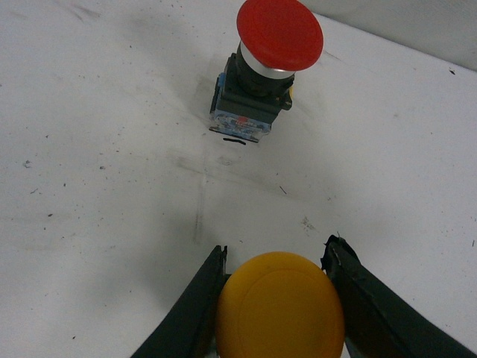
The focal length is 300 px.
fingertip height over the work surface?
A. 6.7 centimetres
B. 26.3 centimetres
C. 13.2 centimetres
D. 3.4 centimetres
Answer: A. 6.7 centimetres
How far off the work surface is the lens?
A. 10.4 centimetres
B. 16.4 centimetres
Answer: B. 16.4 centimetres
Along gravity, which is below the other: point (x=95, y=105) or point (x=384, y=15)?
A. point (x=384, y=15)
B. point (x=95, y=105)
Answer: B. point (x=95, y=105)
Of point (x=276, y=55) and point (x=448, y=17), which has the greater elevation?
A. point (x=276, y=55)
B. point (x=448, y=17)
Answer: A. point (x=276, y=55)
